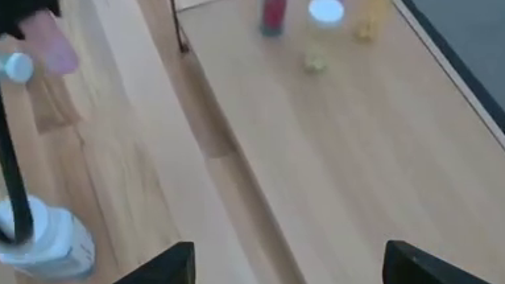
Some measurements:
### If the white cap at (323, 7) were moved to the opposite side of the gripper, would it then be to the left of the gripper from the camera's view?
yes

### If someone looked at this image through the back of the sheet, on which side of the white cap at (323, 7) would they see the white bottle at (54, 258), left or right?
right

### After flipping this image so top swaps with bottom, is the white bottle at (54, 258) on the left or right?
left

